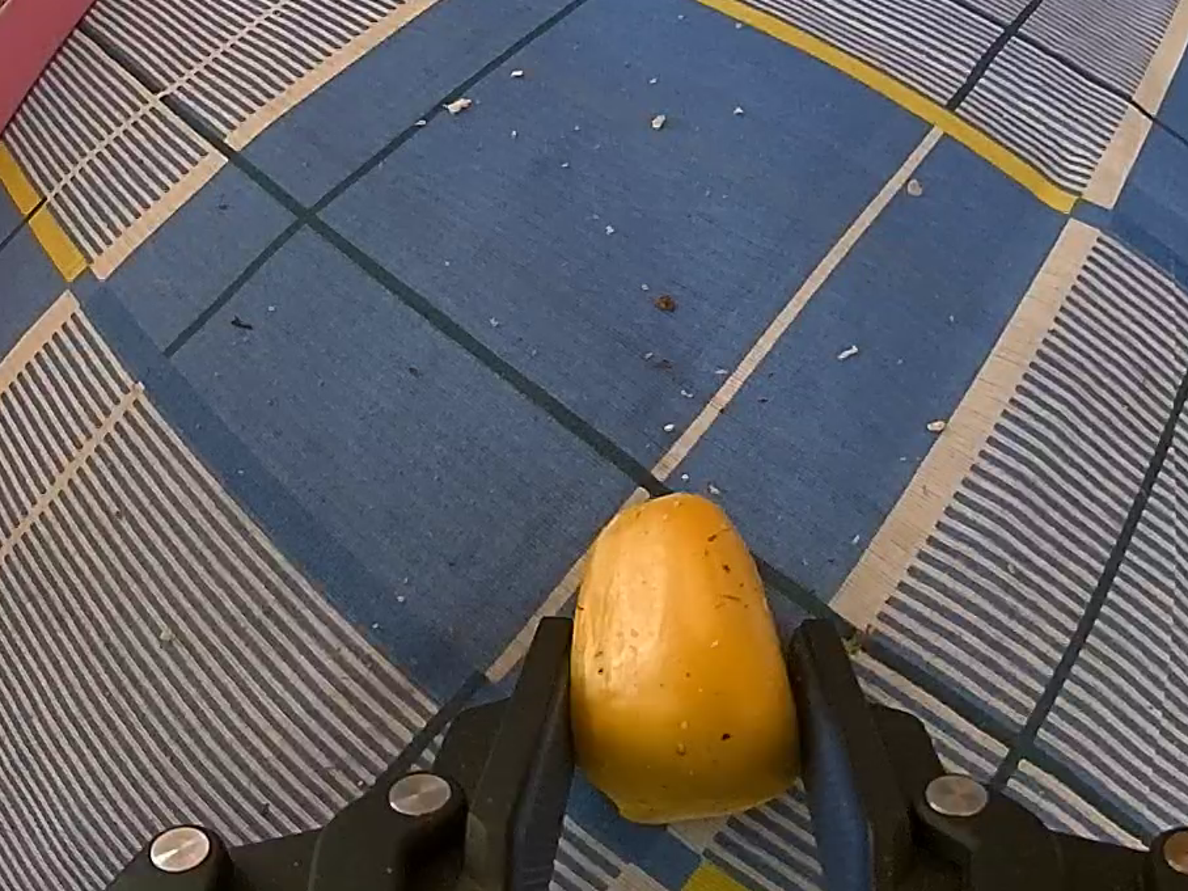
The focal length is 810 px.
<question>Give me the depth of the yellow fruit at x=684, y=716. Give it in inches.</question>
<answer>3.8 inches.</answer>
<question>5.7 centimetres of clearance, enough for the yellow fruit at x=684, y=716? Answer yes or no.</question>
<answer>Yes.</answer>
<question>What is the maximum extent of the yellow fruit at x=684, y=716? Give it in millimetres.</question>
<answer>45 millimetres.</answer>
